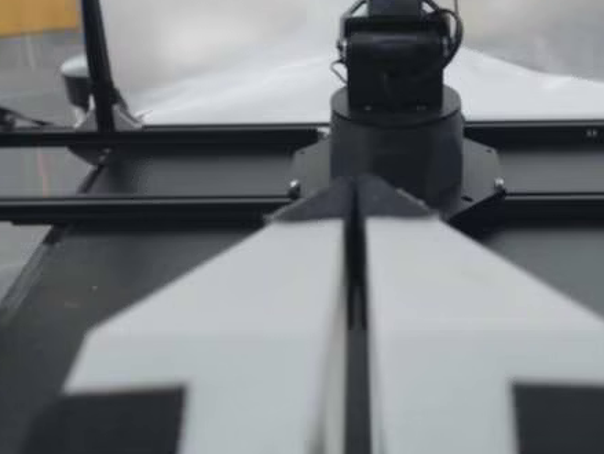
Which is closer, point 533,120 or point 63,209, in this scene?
point 63,209

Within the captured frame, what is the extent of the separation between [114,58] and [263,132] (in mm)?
257

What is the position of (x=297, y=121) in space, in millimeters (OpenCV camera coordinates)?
(-5, -127, 1059)

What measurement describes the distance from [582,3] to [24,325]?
850mm

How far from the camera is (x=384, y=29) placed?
0.637m

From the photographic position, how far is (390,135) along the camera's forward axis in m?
0.656

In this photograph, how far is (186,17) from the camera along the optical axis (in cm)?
114.4

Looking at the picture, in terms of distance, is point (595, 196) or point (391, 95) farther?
point (595, 196)

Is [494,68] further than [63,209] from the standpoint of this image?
Yes

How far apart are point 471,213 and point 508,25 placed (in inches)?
22.57

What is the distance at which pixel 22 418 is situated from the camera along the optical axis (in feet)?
1.943

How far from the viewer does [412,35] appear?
24.87 inches

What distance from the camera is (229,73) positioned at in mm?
1198

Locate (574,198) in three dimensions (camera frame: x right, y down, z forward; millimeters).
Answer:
(251, -26, 797)

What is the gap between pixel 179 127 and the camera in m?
1.023

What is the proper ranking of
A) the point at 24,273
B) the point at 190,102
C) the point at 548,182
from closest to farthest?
the point at 24,273, the point at 548,182, the point at 190,102

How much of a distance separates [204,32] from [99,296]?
54.0cm

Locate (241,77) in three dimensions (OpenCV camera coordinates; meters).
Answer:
(-0.083, -0.205, 1.206)

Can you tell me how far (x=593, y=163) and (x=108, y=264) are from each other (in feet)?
1.674

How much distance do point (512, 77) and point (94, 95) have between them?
1.826 ft

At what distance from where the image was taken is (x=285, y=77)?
1202 mm

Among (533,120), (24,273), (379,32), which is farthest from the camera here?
(533,120)

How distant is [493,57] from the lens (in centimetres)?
127.1
